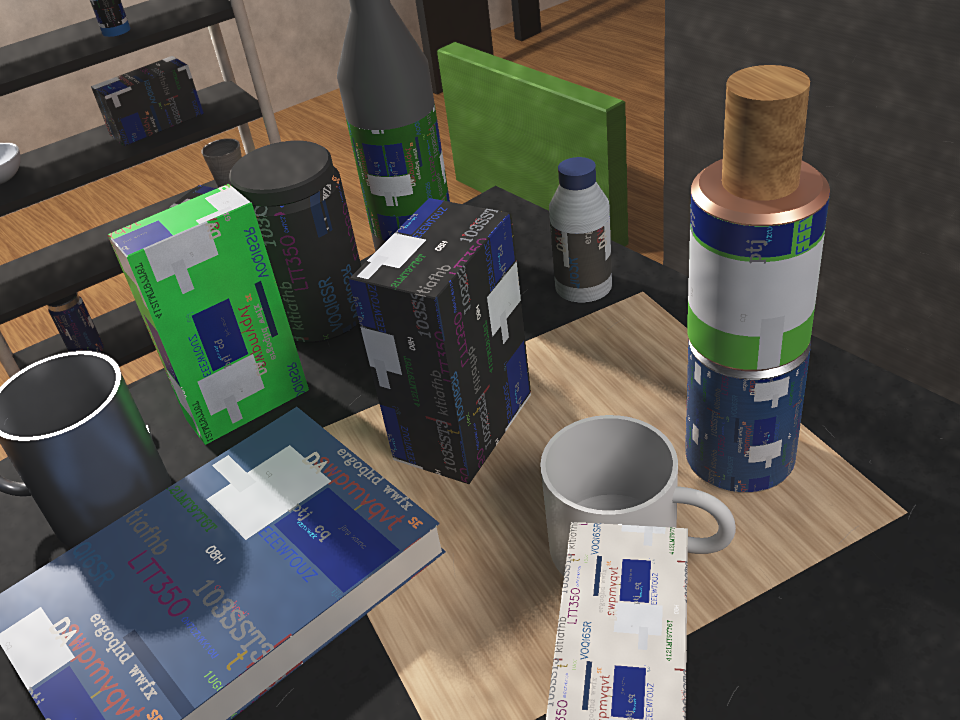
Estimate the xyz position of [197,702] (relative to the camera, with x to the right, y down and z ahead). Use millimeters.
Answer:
(-158, 192, 547)

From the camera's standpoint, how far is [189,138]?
1.77 meters

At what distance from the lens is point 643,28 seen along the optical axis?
3.35 metres

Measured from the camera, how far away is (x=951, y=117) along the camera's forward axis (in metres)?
0.89

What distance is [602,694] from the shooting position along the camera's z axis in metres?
0.47

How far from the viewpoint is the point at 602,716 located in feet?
1.52

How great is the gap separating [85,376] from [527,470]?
320 millimetres

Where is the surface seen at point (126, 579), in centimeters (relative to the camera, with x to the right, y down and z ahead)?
(-22.5, 14.0, 62.1)

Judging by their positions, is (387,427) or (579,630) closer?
(579,630)

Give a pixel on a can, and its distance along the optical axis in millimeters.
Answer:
(743, 422), 608 millimeters

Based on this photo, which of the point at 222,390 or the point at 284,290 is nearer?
the point at 222,390

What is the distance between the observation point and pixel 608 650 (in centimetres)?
48.9

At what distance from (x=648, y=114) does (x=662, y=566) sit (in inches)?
99.16

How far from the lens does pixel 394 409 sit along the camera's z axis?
0.68m

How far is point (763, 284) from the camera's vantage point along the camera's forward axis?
0.54 meters

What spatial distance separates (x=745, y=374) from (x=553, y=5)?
3292 mm

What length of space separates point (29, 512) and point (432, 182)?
412mm

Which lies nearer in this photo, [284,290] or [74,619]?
[74,619]

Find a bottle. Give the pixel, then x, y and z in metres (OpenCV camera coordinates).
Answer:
(580, 233), at (0.081, -0.103, 0.791)
